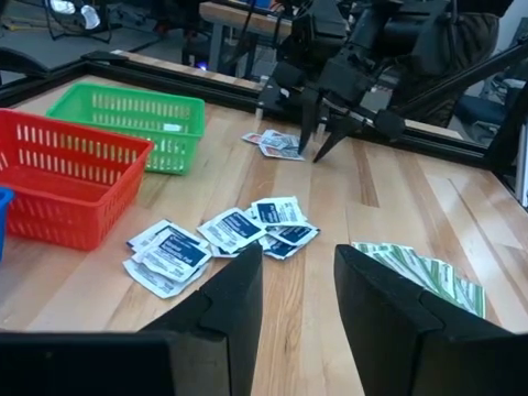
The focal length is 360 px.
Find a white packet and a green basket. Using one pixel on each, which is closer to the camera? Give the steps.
White packet: pixel (233, 230), depth ≈ 33.5 cm
Green basket: pixel (157, 117), depth ≈ 46.0 cm
Compare the depths: 33.5 < 46.0
Closer: white packet
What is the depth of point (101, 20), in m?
3.555
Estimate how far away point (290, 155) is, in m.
0.504
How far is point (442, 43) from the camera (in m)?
0.400
